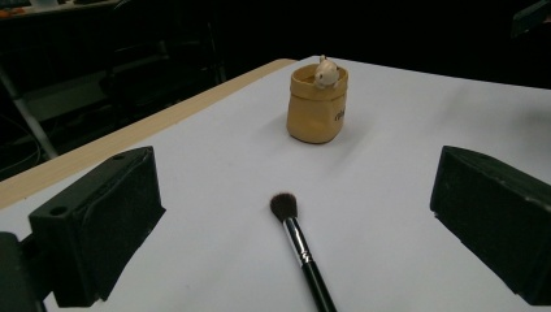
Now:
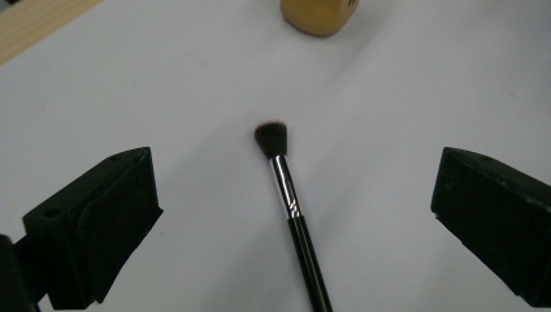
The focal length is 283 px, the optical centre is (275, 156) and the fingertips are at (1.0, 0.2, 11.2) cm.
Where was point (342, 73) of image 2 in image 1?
[338, 164]
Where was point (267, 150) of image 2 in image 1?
[280, 213]
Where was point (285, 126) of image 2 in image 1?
[294, 198]
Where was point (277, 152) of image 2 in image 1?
[289, 215]
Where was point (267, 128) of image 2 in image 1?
[279, 197]
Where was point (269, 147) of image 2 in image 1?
[282, 211]
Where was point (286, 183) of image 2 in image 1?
[298, 236]
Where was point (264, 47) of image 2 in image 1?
[275, 152]
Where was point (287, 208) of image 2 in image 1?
[300, 256]
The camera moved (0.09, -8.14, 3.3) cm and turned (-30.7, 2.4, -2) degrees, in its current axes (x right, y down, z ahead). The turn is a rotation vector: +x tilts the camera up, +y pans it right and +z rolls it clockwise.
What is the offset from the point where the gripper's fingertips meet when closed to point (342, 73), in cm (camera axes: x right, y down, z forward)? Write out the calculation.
Match in image 1: (338, 164)
Lens distortion: small
With the camera's turn undone = (338, 164) rotated by (30.7, -2.4, 2) degrees = (336, 2)
Parallax in y = 2 - 73 = -71 px
Pixels from centre = 2 - 156 = -154 px
Depth = (focal length · move down - pixels from centre · move ahead) / parallax = (283 · (-8.14) - (-154) · 3.3) / (-71) = (-2303.62 - (-508.2)) / (-71) = -1795.42 / (-71) = 25.3 cm
Right of the camera = (x - centre x) · depth / focal length = (342 - 275) · 25.3 / 283 = 6.0 cm
Down from the camera = (y - centre y) · depth / focal length = (73 - 156) · 25.3 / 283 = -7.4 cm
Offset = (right, down, depth) - fingertips = (6.0, -7.4, 25.3) - (1.0, 0.2, 11.2) = (5.0, -7.6, 14.1) cm
Would the fingertips close on that exact spot? no
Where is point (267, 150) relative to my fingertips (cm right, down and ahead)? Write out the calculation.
Match in image 1: (280, 213)
Lens distortion: small
With the camera's turn undone = (280, 213) rotated by (30.7, -2.4, 2) degrees = (269, 57)
Parallax in y = 57 - 150 = -93 px
Pixels from centre = 57 - 156 = -99 px
Depth = (focal length · move down - pixels from centre · move ahead) / parallax = (283 · (-8.14) - (-99) · 3.3) / (-93) = (-2303.62 - (-326.7)) / (-93) = -1976.92 / (-93) = 21.3 cm
Right of the camera = (x - centre x) · depth / focal length = (267 - 275) · 21.3 / 283 = -0.6 cm
Down from the camera = (y - centre y) · depth / focal length = (150 - 156) · 21.3 / 283 = -0.5 cm
Offset = (right, down, depth) - fingertips = (-0.6, -0.5, 21.3) - (1.0, 0.2, 11.2) = (-1.6, -0.7, 10.1) cm
Would the fingertips close on that exact spot? no
